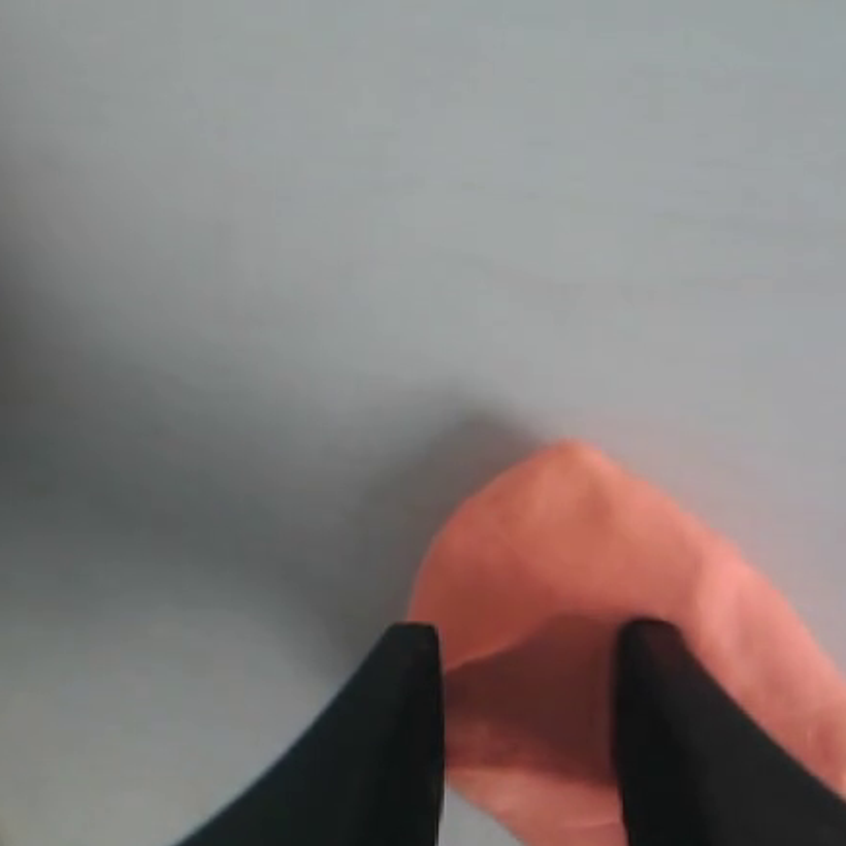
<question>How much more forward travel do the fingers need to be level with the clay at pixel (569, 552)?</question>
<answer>0.5 centimetres.</answer>
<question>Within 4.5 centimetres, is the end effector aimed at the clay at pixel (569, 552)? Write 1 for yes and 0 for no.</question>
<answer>1</answer>
